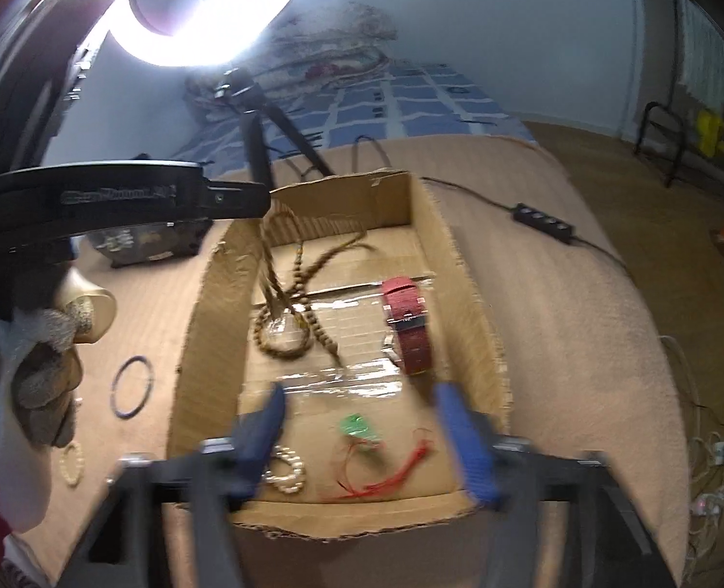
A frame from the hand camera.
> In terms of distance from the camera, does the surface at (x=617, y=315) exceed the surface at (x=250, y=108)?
No
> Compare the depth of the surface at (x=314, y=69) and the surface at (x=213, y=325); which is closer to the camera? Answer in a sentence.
The surface at (x=213, y=325) is closest.
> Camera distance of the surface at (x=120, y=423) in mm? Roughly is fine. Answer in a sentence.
It's roughly 201 mm from the lens.
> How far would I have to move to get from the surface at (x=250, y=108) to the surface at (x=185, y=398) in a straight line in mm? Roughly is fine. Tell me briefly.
Roughly 261 mm in a straight line.
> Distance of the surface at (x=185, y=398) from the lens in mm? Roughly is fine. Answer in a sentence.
I'd say 149 mm.
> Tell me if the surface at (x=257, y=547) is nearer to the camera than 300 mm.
Yes
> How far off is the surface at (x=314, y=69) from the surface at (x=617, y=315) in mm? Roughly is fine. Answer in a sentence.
The distance is about 1047 mm.
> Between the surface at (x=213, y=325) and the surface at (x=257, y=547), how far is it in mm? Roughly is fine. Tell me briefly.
Best guess: 161 mm.
